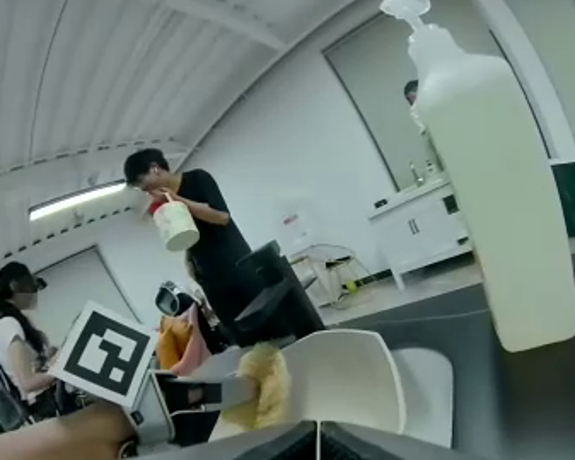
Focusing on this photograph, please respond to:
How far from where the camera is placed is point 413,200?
2.20 metres

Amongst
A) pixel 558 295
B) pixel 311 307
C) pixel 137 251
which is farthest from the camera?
pixel 137 251

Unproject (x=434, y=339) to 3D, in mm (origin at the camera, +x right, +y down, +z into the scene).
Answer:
(164, 116, 238)

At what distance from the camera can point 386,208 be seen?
2348mm

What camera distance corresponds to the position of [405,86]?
2.54 m

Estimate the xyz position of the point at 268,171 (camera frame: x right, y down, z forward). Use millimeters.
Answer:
(-251, -782, 3520)

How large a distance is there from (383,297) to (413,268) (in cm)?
42.8

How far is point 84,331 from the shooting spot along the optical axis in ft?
0.54

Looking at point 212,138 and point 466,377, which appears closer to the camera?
point 466,377

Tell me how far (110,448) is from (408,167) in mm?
3041

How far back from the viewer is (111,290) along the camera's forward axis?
13.469ft

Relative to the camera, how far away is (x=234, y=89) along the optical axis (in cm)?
341.2

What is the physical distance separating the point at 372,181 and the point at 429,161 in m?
0.65

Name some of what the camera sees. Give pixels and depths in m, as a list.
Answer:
- pan (348,368): 0.289 m

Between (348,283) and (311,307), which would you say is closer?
(311,307)

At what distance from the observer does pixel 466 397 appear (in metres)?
0.14

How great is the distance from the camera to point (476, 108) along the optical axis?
140mm

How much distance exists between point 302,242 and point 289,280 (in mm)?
3027
